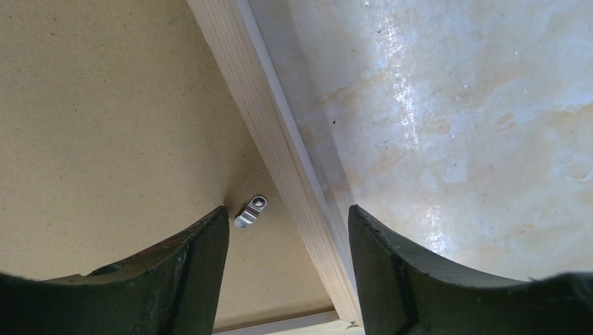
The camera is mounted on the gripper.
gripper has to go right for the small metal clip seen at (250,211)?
No
